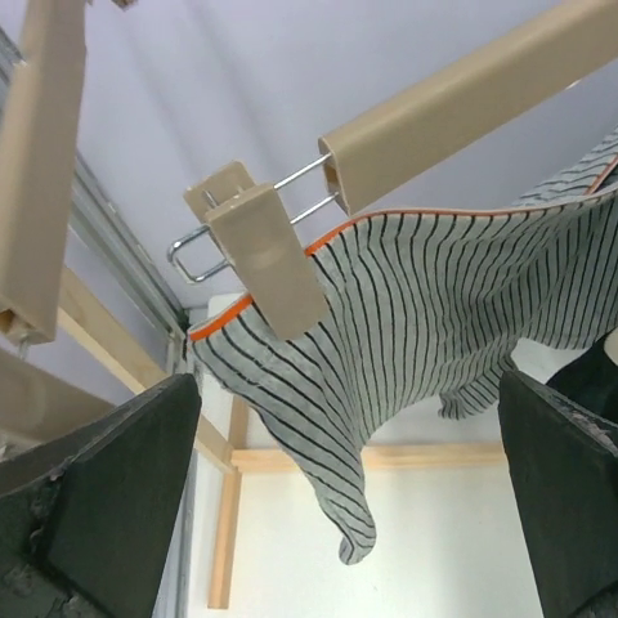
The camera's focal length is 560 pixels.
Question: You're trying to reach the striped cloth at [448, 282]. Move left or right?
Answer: right

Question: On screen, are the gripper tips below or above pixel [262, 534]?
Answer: above

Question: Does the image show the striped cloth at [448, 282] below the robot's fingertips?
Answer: no

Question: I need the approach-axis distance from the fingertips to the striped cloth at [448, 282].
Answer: 85 mm

